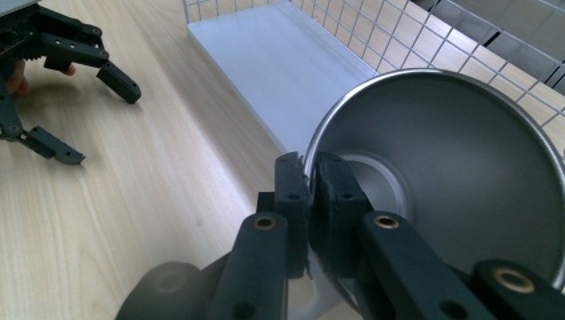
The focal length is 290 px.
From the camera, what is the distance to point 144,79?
1.026 feet

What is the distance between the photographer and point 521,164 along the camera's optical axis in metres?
0.114

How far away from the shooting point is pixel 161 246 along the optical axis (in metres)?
0.212

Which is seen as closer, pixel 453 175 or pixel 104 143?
pixel 453 175

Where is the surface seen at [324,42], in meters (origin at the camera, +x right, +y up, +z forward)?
(0.053, 0.146, 0.358)

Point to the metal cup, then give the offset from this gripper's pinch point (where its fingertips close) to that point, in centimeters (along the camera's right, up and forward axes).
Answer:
(440, 180), offset (8.0, -0.5, 4.9)

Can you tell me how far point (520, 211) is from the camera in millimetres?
111

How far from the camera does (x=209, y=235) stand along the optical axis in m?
0.220

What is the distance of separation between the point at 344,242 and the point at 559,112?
0.760 ft

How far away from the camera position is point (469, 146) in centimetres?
14.0

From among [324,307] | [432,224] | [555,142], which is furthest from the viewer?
[555,142]

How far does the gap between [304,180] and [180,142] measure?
0.203 metres

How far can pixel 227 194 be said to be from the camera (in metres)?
0.242

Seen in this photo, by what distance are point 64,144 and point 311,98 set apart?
0.715 feet

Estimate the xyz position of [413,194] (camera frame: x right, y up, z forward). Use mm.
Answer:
(79, -21, 173)

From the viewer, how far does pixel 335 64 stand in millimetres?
333

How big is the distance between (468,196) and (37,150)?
0.290 meters

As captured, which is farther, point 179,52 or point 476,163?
point 179,52
